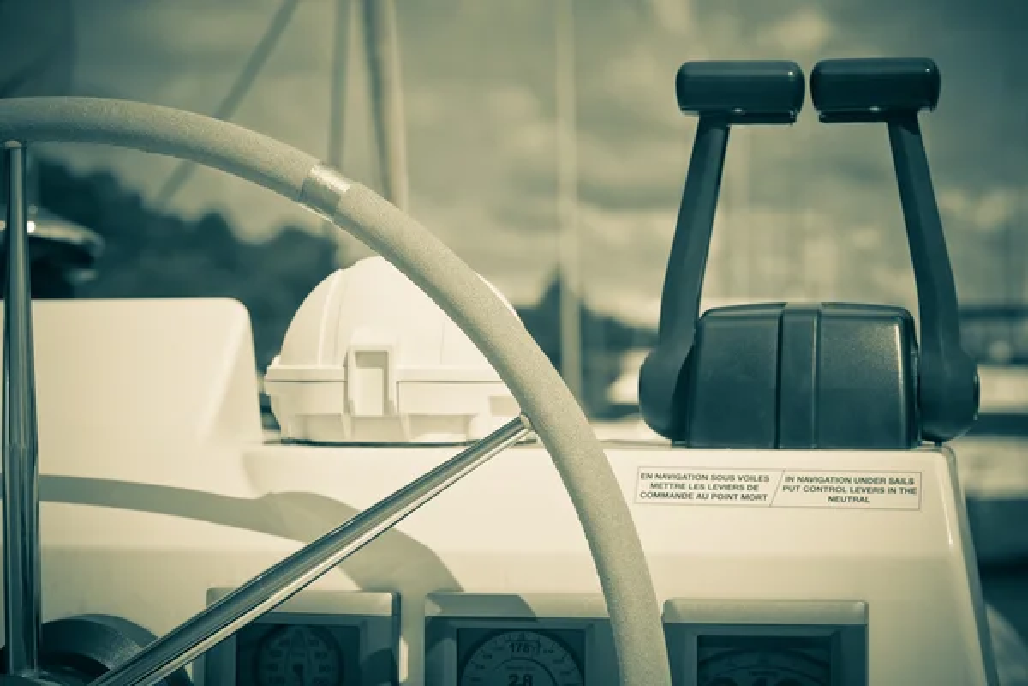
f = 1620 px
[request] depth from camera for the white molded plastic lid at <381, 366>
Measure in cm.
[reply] 88.1
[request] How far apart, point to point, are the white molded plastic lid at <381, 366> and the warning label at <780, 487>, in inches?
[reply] 8.8
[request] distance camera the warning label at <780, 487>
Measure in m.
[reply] 0.832
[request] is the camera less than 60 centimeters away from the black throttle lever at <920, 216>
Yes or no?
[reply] No
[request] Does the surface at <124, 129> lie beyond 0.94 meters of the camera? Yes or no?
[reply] No
